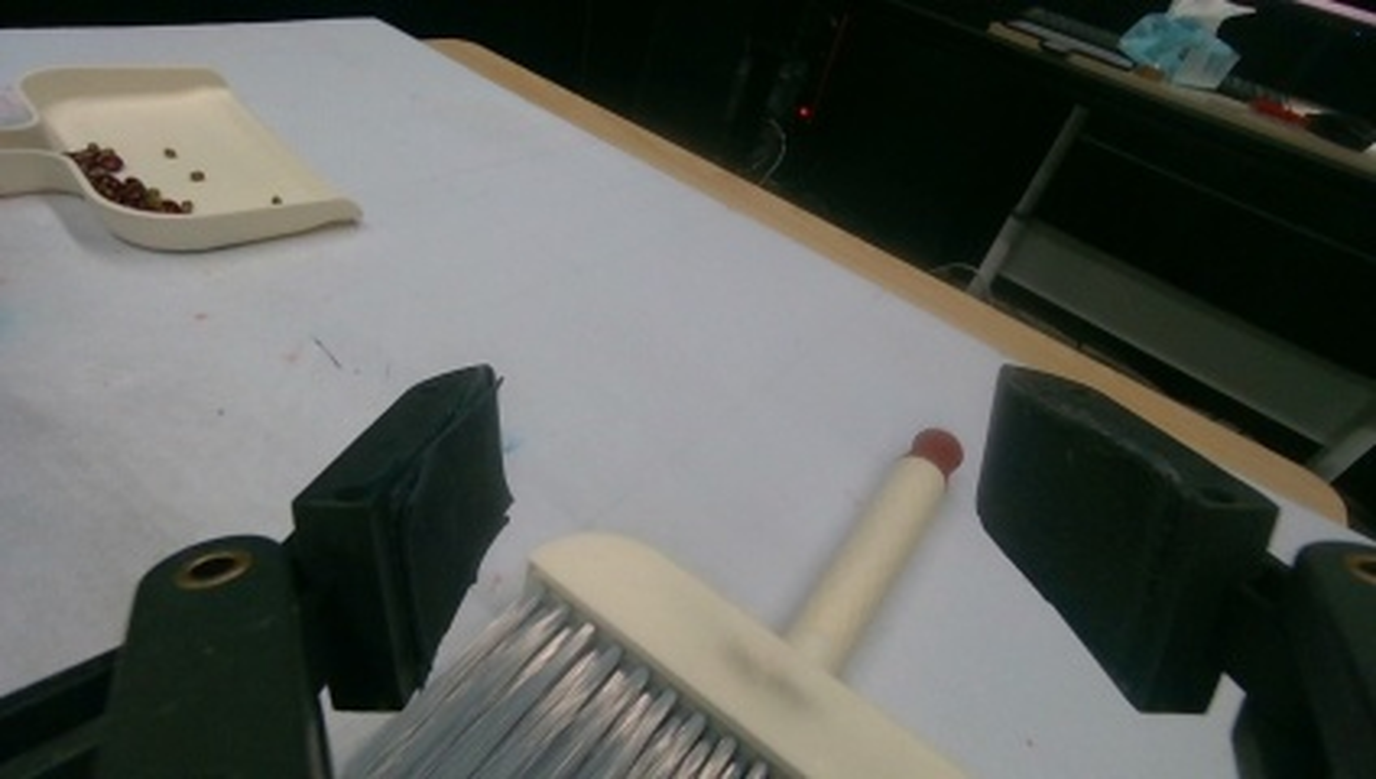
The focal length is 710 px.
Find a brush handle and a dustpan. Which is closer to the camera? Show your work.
Brush handle: pixel (868, 563), depth ≈ 23.7 cm
Dustpan: pixel (163, 115), depth ≈ 40.3 cm
Comparison: 23.7 < 40.3
Closer: brush handle
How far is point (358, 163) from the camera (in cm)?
41.1
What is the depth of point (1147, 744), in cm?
23.4
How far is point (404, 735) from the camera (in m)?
0.17
